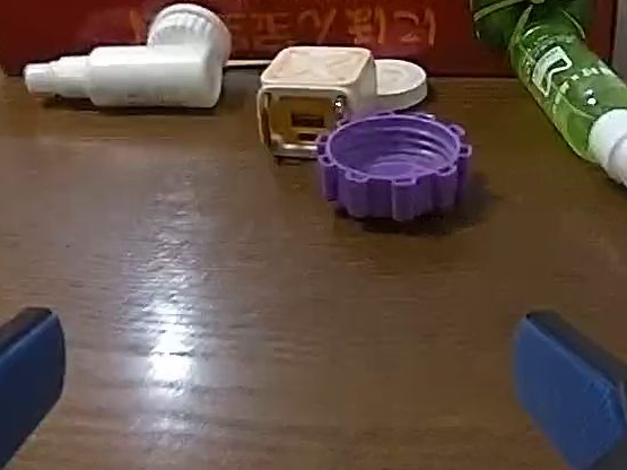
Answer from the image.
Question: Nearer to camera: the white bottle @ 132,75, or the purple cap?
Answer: purple cap

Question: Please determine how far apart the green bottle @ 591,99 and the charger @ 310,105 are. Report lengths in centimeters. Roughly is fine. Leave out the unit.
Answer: 11

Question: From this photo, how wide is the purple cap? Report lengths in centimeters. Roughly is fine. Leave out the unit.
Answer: 5

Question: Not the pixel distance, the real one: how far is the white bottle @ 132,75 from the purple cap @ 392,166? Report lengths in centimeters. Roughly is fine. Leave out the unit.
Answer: 14

